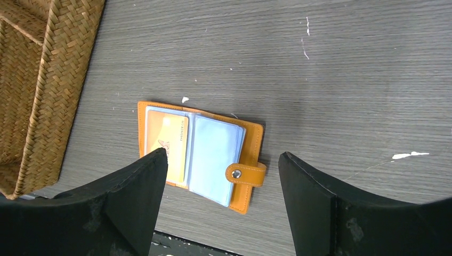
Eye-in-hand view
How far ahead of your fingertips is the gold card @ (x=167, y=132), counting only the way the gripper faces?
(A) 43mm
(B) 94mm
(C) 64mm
B
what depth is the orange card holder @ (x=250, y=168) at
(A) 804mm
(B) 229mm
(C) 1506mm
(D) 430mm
B
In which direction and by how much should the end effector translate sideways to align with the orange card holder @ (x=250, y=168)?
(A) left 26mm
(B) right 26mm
B
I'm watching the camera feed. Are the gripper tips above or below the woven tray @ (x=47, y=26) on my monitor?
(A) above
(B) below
B
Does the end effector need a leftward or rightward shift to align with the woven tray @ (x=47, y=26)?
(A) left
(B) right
A
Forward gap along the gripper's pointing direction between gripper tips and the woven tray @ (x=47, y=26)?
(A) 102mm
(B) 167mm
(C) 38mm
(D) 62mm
B
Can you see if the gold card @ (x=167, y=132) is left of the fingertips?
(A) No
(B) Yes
B
